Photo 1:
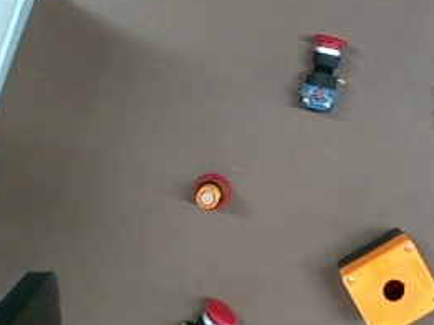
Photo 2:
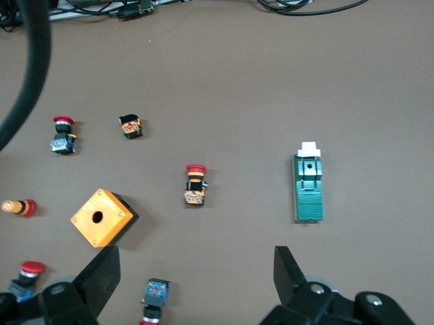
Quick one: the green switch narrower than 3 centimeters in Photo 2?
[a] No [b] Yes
[a] No
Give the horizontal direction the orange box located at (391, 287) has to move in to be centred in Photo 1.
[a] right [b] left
[b] left
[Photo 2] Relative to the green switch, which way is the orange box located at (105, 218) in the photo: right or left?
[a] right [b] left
[b] left
